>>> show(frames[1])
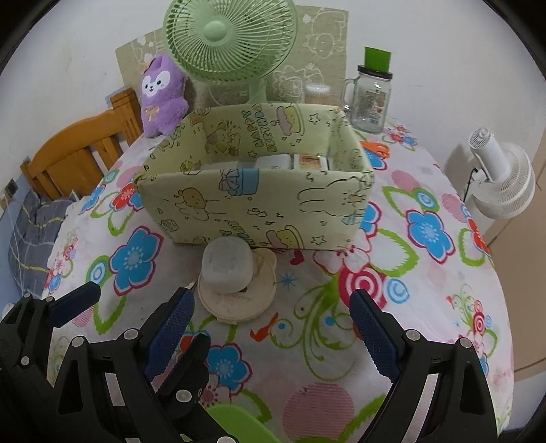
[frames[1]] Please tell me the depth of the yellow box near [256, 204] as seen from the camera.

approximately 0.157 m

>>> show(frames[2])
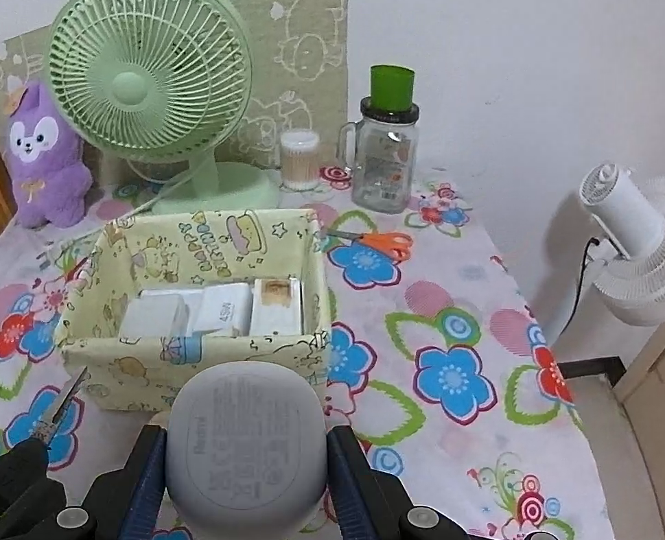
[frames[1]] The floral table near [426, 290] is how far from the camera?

approximately 0.171 m

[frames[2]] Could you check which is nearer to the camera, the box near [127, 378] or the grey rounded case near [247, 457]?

the grey rounded case

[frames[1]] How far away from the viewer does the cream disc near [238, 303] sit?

approximately 0.175 m

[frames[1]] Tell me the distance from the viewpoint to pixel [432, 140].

approximately 0.482 m

